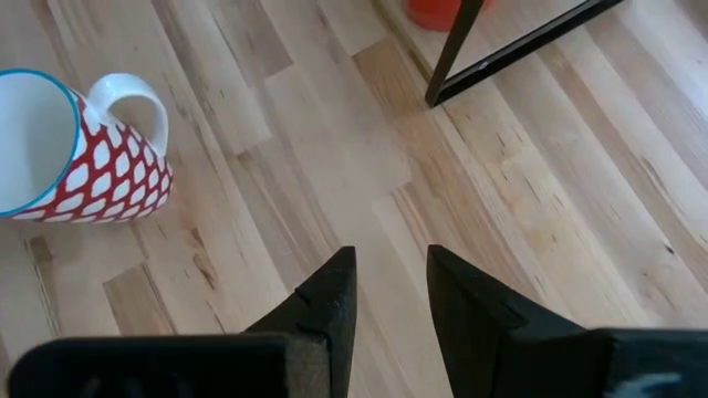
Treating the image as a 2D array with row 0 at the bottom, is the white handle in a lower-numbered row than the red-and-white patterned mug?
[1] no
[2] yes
1

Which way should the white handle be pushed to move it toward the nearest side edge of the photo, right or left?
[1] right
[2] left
2

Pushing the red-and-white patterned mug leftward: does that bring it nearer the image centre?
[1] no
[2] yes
1

